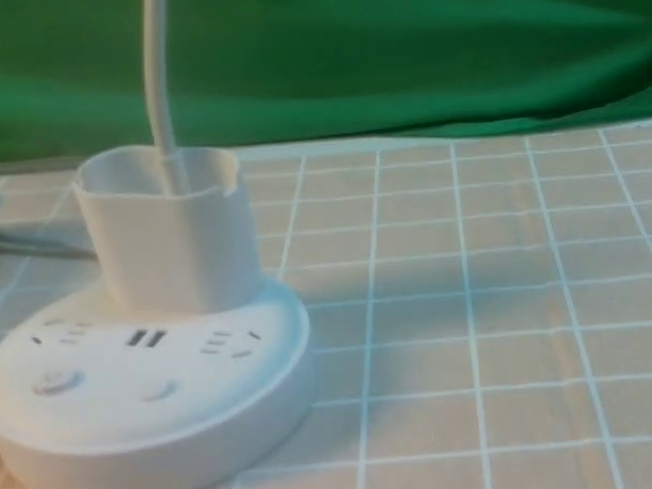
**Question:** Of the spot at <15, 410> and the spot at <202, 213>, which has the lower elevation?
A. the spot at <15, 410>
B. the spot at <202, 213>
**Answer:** A. the spot at <15, 410>

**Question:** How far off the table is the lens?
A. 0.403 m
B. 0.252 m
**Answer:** B. 0.252 m

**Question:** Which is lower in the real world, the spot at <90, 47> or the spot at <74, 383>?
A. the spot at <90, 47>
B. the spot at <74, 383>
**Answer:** B. the spot at <74, 383>

